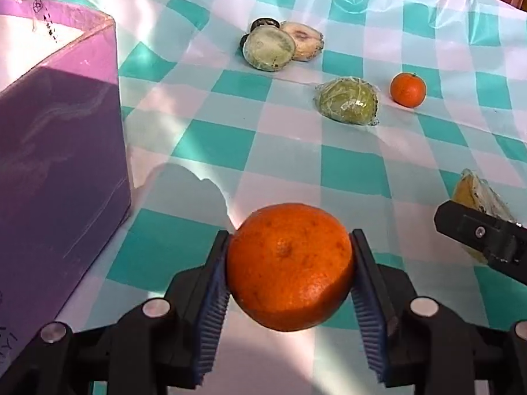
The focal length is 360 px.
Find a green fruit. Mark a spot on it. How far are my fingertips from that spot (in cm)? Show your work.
Where the fingertips would meet: at (292, 245), depth ≈ 13.1 cm
Green fruit: at (346, 100), depth ≈ 34.0 cm
Forward = object depth - fingertip depth = 34.0 - 13.1 = 20.9 cm
Right of the fingertips ≈ 5.2 cm
Down from the fingertips ≈ -8.6 cm
Straight-line distance = √(forward² + right² + down²) = √(20.9² + 5.2² + (-8.6)²) = 23.2 cm
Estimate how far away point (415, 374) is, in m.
0.062
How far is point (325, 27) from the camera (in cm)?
49.9
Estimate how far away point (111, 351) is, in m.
0.058
